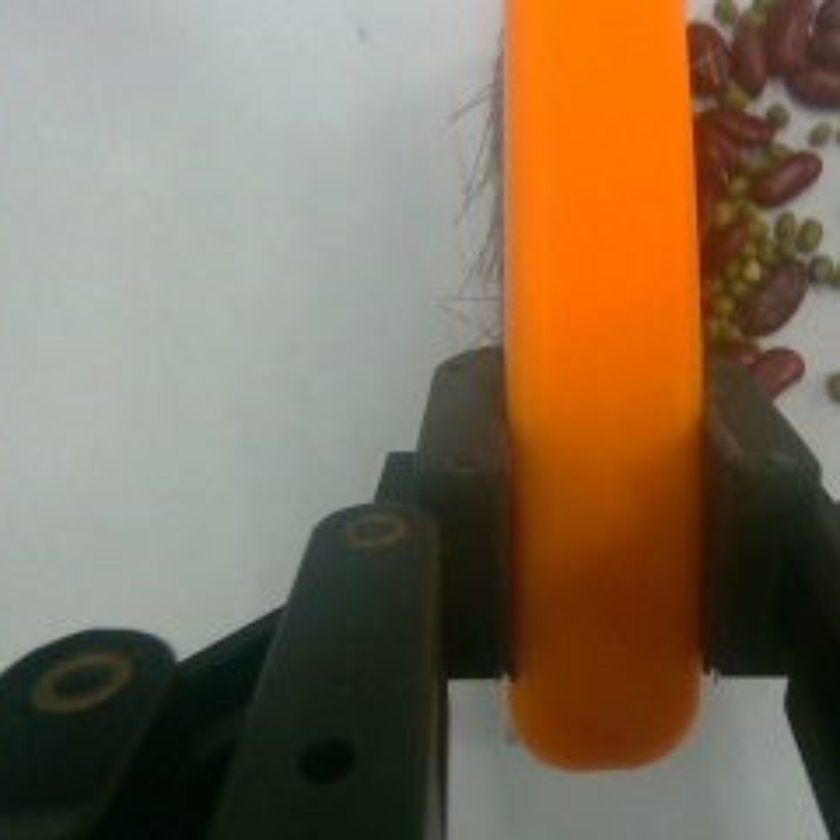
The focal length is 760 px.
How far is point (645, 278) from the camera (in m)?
0.09
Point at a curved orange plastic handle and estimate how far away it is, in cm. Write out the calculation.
Pixel: (603, 348)
Edge pixels: (509, 385), (702, 383)
Apparent size = √((702 - 509)² + (385 - 383)²) = 193 px
Real size ≈ 2.2 cm
Depth = focal length · real size / apparent size = 760 · 2.2 / 193 = 8.7 cm
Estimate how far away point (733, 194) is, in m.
0.15
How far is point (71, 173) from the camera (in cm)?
18.6
